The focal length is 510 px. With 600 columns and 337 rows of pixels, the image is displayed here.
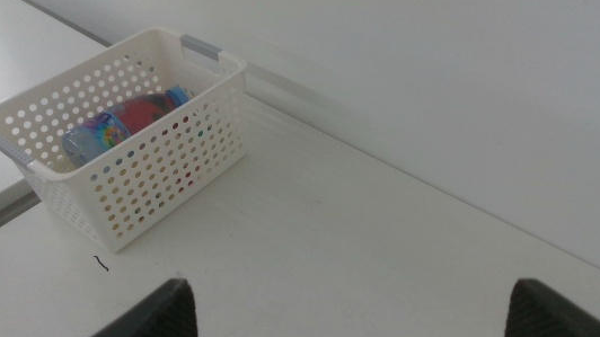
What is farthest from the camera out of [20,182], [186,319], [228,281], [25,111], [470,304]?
[20,182]

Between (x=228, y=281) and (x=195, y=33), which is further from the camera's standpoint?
(x=195, y=33)

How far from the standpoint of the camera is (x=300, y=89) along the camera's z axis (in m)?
0.751

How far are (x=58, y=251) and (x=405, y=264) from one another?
41.4 cm

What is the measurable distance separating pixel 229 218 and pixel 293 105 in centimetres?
22.3

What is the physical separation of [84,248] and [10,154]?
14.6cm

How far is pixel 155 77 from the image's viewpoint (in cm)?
74.7

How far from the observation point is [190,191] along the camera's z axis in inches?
26.31

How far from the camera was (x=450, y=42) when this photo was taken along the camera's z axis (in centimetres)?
52.5

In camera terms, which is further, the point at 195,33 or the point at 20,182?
the point at 195,33

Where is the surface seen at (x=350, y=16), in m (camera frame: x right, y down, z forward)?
(0.059, -0.178, 0.599)

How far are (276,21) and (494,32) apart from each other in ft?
1.022

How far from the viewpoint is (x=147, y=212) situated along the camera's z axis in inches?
24.41

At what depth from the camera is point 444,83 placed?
56.3 centimetres

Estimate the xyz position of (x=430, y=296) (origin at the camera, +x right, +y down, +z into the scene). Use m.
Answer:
(0.144, 0.142, 0.557)

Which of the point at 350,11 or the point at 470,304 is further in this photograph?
the point at 350,11

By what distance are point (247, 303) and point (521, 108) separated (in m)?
0.355

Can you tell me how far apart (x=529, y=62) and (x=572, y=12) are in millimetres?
63

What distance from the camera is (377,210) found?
0.654 m

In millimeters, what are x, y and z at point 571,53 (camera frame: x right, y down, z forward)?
(239, -101, 444)

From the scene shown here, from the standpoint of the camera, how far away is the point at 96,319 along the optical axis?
556 millimetres

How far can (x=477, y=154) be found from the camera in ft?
1.934

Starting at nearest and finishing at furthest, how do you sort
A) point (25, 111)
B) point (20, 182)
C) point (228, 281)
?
point (228, 281) → point (25, 111) → point (20, 182)
